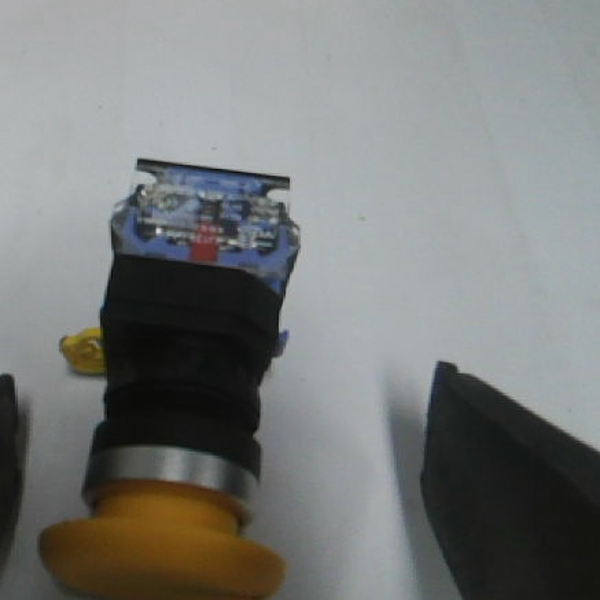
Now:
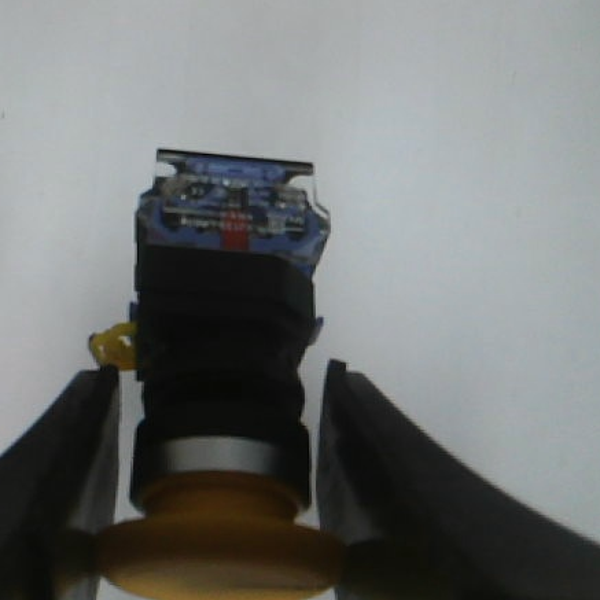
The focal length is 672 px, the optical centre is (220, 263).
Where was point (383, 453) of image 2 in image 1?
on the gripper
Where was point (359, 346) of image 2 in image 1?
hidden
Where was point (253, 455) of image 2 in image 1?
moved
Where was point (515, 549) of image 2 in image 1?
on the gripper
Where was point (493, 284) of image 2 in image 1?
[334, 330]
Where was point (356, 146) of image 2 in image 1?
[117, 165]
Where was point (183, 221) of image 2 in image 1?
moved
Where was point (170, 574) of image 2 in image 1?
on the gripper
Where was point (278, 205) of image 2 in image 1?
moved
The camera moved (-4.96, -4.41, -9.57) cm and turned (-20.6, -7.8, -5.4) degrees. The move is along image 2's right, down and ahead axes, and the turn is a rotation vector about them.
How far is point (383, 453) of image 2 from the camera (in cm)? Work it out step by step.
Same point in image 1: it moves with the camera, so can't triangulate
Depth by eye: about 8.8 cm
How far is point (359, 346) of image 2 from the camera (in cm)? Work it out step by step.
Same point in image 1: hidden, so can't triangulate
Depth by eye: about 24.3 cm
